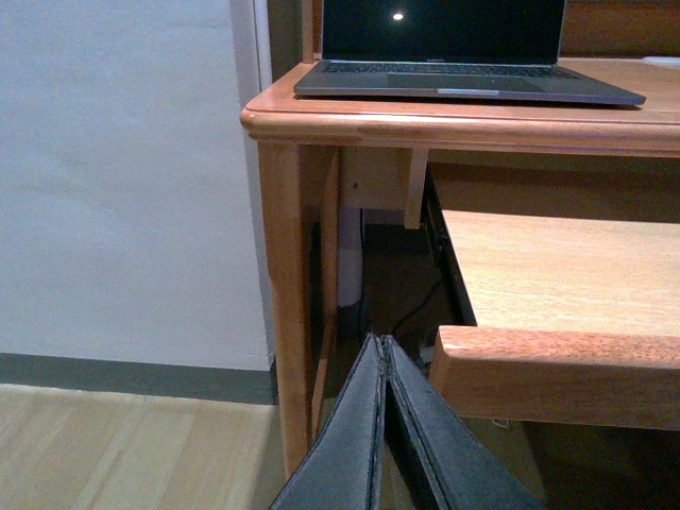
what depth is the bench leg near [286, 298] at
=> 17.4 inches
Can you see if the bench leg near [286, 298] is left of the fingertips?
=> Yes
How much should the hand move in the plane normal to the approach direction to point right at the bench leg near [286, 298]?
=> 2.5 inches left, 7.3 inches down
